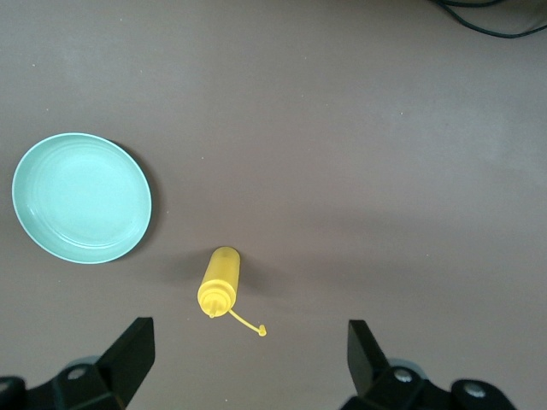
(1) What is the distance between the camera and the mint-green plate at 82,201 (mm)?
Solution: 506 mm
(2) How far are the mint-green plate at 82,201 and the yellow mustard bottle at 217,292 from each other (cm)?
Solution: 27.4 cm
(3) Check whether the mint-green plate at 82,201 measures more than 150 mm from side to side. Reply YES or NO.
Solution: YES
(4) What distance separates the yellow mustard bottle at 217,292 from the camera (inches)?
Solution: 15.8 in
